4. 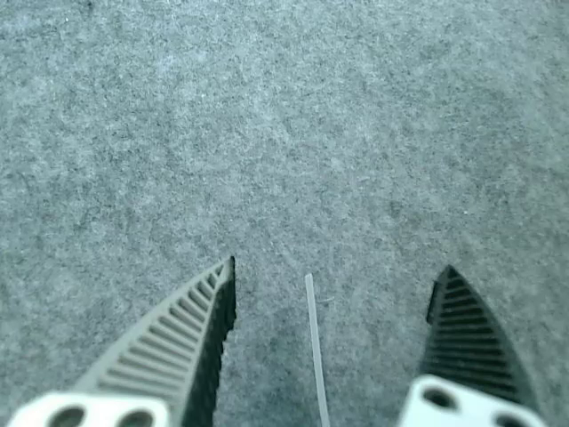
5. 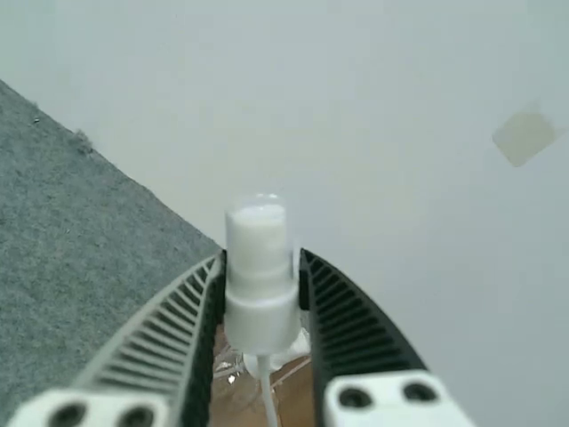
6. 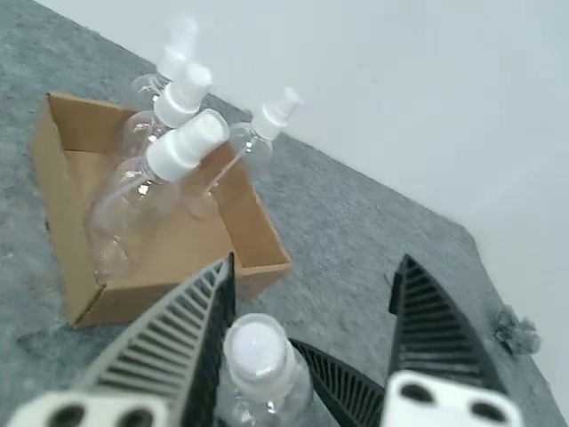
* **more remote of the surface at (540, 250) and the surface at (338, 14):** the surface at (540, 250)
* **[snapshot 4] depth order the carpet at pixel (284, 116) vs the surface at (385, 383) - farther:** the carpet at pixel (284, 116)
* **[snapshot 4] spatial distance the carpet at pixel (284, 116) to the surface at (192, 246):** 7.7cm
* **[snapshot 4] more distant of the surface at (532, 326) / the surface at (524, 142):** the surface at (524, 142)
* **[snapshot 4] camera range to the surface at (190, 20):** 20.6cm
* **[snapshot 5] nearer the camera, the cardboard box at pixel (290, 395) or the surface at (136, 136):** the cardboard box at pixel (290, 395)
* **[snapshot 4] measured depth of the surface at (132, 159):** 18.5cm
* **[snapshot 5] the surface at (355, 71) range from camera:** 47.3cm
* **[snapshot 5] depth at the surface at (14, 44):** 52.2cm
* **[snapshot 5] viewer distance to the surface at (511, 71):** 45.1cm
